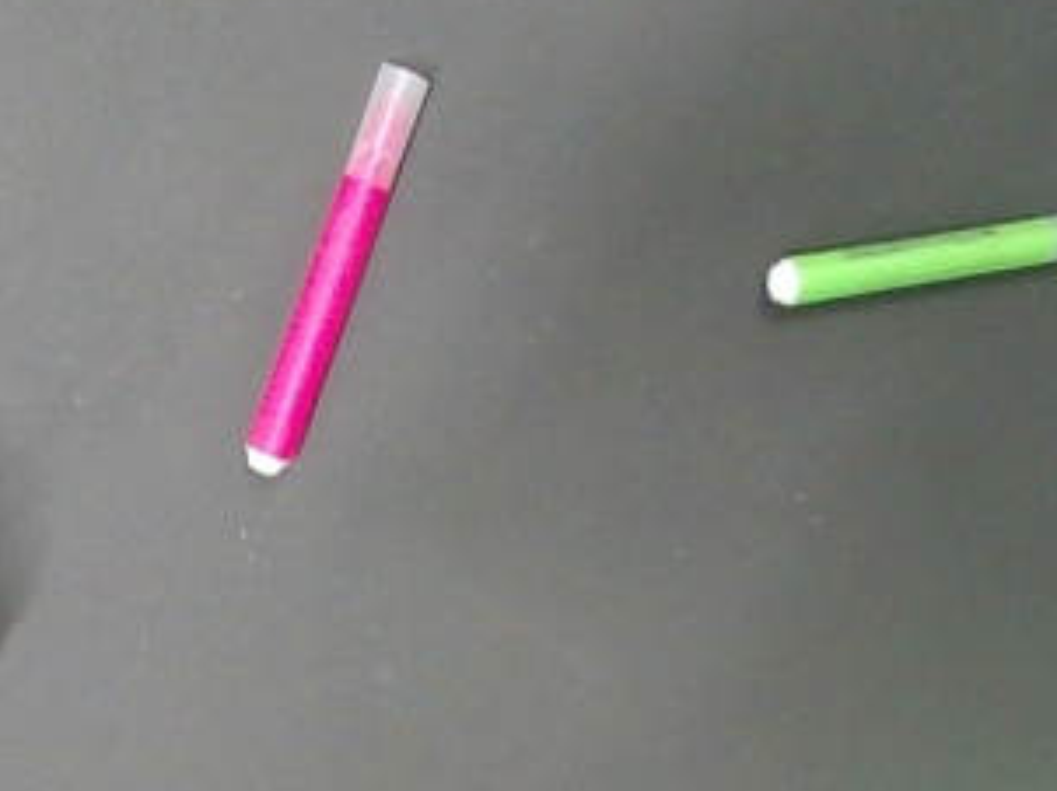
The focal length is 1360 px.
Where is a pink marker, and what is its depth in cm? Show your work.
Pixel: (351, 232)
Edge pixels: (262, 474), (409, 70)
Size in pixels = sqrt((409 - 262)^2 + (474 - 70)^2) = 430 px
Real size: about 13.5 cm
Distance = focal length * real size / size in pixels = 1360 * 13.5 / 430 = 42.7 cm
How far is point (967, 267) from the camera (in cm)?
45.5
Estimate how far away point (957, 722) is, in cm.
52.1
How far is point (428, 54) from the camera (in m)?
0.421
